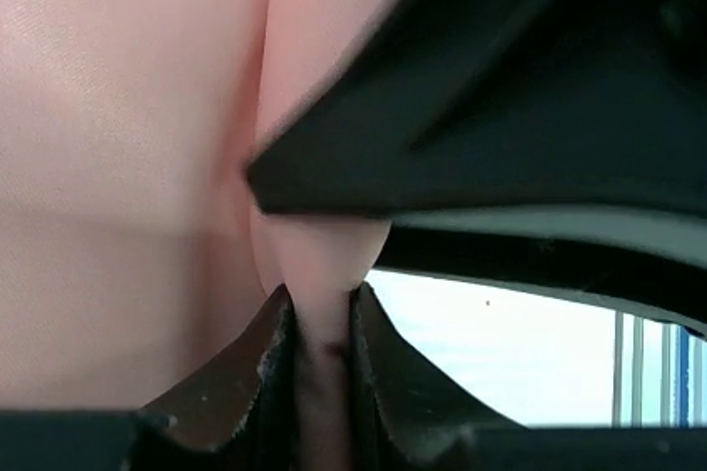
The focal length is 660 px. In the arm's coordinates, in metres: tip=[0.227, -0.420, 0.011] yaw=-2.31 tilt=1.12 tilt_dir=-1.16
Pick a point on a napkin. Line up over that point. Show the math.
Napkin: pixel (325, 363)
Spot straight below the gripper: (294, 296)
Error right in the image ≈ -0.010 m (measured in the arm's xy plane; from this camera angle, the point appears right of the landing spot)
Error up in the image ≈ -0.013 m
Image right, in the arm's axes = (cos(yaw), sin(yaw)) = (cos(-2.31), sin(-2.31)) = (-0.674, -0.739)
Image up, in the arm's axes = (-sin(yaw), cos(yaw)) = (0.739, -0.674)
Move = error right × image right + error up × image up = -0.010 × (-0.674, -0.739) + (-0.013) × (0.739, -0.674) = (-0.003, 0.016) m
New position = tip + move = (0.227, -0.420) + (-0.003, 0.016) = (0.224, -0.404) m
Length of the move = √((-0.003)² + 0.016²) = 0.016 m
Lined up already (within 0.02 m)? 0.016 < 0.02, so yes
